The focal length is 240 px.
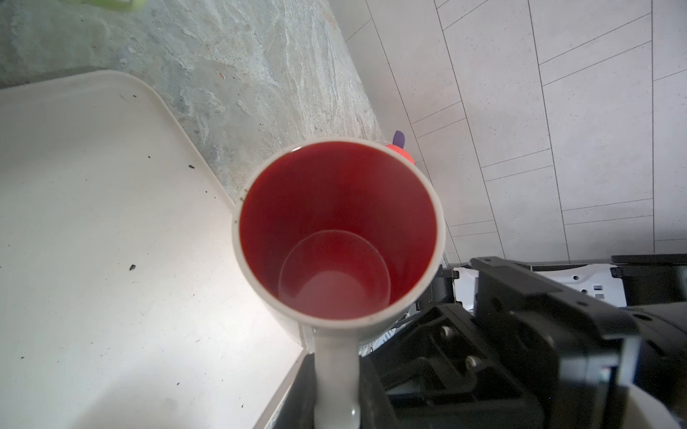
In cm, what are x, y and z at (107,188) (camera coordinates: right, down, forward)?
(-20.8, -3.5, 22.2)

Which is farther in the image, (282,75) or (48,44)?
(282,75)

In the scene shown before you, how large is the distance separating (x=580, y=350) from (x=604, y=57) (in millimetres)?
609

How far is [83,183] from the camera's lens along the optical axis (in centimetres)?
21.1

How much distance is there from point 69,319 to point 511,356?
0.999 feet

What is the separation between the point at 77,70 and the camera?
220 mm

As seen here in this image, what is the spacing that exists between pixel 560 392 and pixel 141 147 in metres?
0.339

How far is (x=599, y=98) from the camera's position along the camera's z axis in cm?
44.3

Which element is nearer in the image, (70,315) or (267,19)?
(70,315)

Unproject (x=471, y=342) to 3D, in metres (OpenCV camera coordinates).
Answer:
(0.061, 0.047, 0.105)

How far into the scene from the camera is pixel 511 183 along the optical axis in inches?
23.03

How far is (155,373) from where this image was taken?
0.232 metres

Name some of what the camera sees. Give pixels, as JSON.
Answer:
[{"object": "white mug", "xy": [336, 230]}]

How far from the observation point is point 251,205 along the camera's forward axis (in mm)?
104

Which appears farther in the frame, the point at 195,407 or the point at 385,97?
the point at 385,97

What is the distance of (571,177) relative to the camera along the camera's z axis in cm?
52.1

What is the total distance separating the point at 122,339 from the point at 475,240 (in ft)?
2.605

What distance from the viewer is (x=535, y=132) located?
51.1 centimetres
